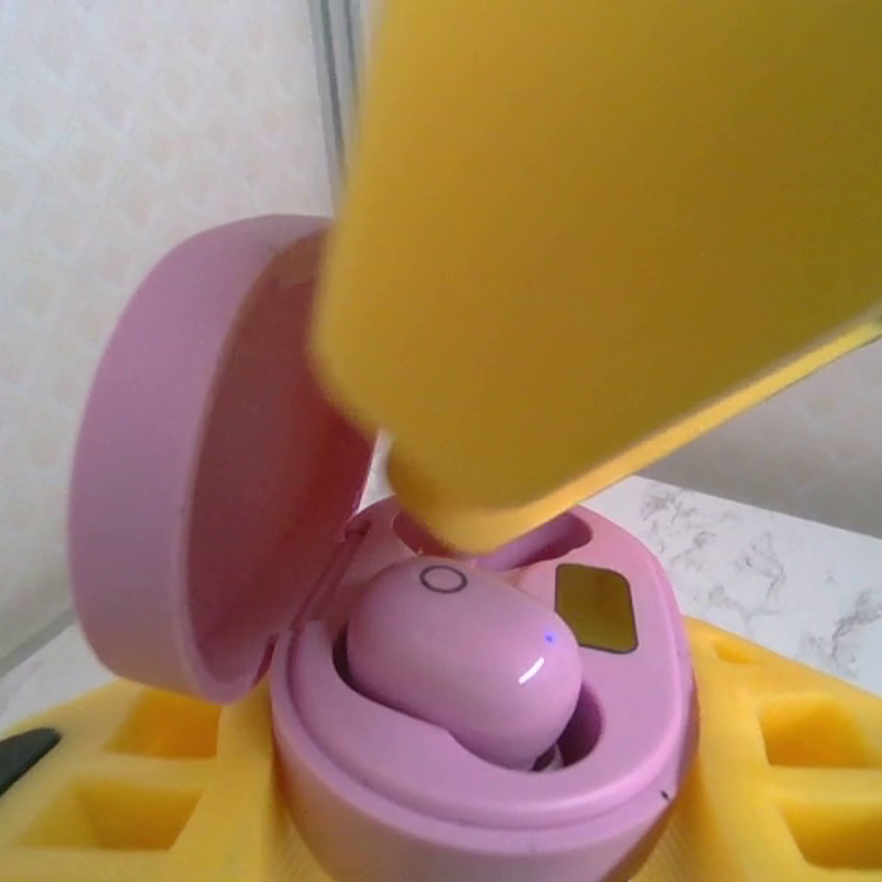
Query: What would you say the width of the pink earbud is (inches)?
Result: About 0.5 inches.
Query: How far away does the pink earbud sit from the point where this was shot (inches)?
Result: About 2.2 inches.
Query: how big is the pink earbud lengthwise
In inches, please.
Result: About 0.8 inches.
